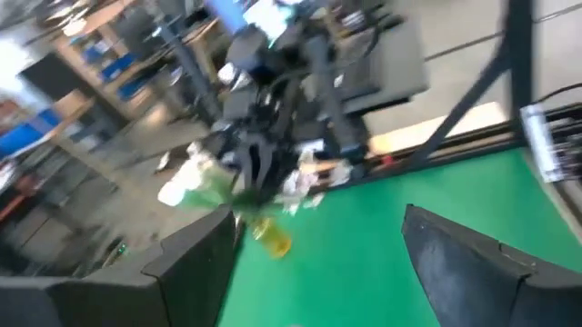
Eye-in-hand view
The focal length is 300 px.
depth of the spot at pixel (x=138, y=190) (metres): 3.48
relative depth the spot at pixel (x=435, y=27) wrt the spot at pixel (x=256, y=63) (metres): 2.61
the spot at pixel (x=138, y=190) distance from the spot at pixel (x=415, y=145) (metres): 3.49
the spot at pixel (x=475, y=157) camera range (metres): 0.67
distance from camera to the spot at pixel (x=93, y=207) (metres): 3.70
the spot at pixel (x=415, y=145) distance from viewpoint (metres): 0.76
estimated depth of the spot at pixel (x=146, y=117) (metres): 5.30
